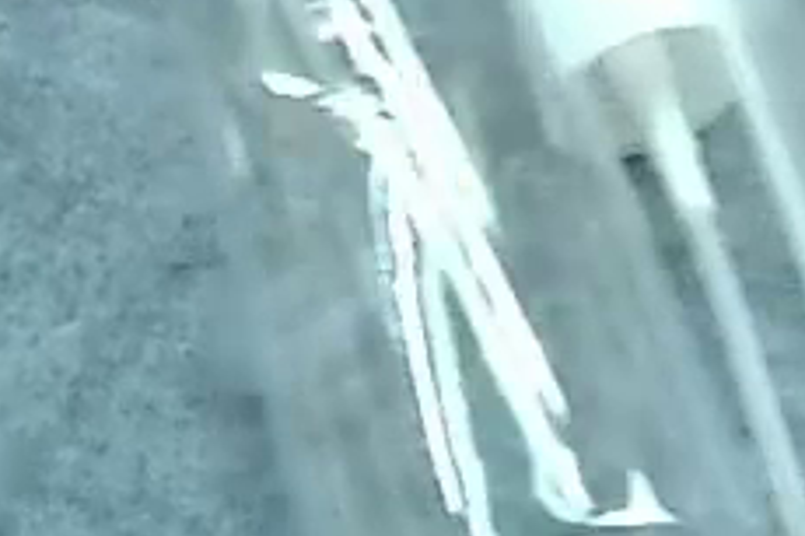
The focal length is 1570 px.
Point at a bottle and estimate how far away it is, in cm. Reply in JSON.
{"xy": [516, 474], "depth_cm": 17.1}
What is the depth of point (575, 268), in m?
0.181
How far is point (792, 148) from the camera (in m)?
0.185
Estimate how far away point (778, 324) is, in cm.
17.5
